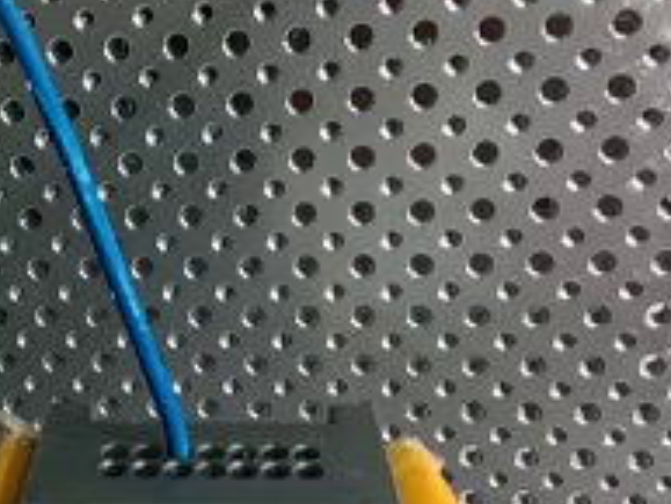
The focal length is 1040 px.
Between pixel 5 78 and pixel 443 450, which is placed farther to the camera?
pixel 443 450

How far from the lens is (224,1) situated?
0.340 meters

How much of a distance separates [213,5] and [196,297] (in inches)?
4.15

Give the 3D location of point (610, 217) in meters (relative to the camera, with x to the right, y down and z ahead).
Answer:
(0.091, -0.011, 0.367)

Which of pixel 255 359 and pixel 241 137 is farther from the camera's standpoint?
pixel 255 359

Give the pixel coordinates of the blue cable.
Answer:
(74, 168)

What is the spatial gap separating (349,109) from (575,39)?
0.072 m

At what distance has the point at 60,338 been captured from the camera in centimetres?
39.2

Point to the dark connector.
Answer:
(203,477)

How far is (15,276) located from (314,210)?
0.115 metres

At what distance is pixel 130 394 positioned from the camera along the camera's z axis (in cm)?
40.1

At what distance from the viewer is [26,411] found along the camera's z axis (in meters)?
0.407

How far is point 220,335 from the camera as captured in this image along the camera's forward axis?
1.279ft

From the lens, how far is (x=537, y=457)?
407 mm

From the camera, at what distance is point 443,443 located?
1.327ft

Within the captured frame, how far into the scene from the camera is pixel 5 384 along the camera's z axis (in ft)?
1.315

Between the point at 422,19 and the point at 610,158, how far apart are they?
7.8 cm

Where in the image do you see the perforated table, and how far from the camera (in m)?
(533, 217), 0.367 m

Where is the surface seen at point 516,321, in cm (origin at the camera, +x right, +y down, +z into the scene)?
(6.3, 2.5, 38.2)
